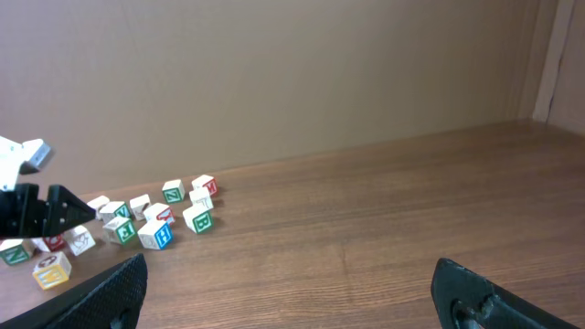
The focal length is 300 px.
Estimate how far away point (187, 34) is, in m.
0.534
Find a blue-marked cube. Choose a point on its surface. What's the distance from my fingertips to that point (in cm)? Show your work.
Where the fingertips would meet: at (288, 272), depth ≈ 9.5 cm
Blue-marked cube: at (155, 233), depth ≈ 41.4 cm
Forward = object depth - fingertip depth = 41.4 - 9.5 = 31.9 cm
Right of the fingertips ≈ -18.7 cm
Down from the fingertips ≈ 6.3 cm
Straight-line distance = √(forward² + right² + down²) = √(31.9² + (-18.7)² + 6.3²) = 37.5 cm
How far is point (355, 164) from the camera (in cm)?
56.9
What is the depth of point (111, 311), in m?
0.077
